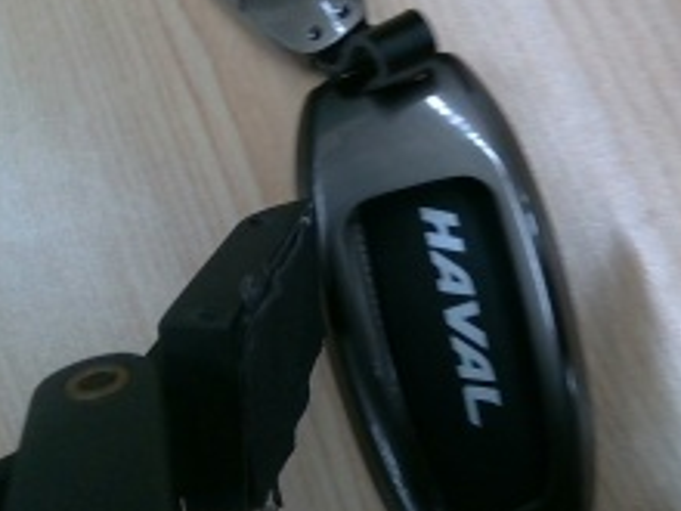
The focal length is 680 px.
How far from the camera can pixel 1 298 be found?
0.463ft

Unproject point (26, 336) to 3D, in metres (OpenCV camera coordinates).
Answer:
(-0.058, 0.015, 0.139)

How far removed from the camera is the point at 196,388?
7.2 centimetres

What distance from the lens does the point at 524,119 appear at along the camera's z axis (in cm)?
12.6

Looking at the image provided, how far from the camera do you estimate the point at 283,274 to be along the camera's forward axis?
8.1 cm

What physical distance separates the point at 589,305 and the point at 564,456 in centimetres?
2.9

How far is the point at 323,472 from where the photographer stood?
127 mm

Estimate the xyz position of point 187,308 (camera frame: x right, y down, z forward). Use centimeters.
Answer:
(-1.5, 0.5, 7.4)

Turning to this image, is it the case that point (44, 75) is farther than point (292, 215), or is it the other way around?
point (44, 75)

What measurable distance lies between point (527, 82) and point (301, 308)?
6.9cm

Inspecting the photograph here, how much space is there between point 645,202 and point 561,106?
0.024 m

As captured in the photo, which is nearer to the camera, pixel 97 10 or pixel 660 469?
pixel 660 469

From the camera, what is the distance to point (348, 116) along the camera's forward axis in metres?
0.111

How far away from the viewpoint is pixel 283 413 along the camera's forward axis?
0.082 m

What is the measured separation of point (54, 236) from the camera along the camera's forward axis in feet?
0.460

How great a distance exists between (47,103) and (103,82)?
0.039 feet

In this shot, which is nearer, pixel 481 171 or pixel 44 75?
pixel 481 171

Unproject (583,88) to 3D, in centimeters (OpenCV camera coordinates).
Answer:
(4.7, -3.3, 12.4)

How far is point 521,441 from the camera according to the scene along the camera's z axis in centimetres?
10.8

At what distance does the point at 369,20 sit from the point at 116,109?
53 mm

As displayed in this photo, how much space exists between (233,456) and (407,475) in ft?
0.156
